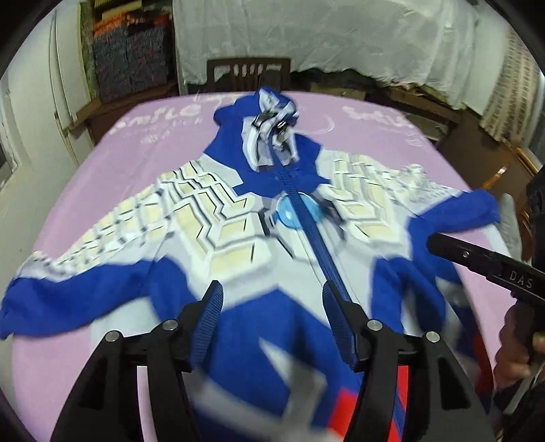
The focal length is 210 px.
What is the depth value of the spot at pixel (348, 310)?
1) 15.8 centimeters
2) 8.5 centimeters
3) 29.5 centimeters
2)
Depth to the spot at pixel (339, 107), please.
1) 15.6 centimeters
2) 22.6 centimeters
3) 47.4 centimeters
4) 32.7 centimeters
3)
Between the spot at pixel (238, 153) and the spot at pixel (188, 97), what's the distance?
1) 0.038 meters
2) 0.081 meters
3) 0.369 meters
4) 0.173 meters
3)
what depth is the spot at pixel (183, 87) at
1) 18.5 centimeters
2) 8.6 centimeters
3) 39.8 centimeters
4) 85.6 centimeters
4)
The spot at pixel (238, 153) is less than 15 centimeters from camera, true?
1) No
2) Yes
1)
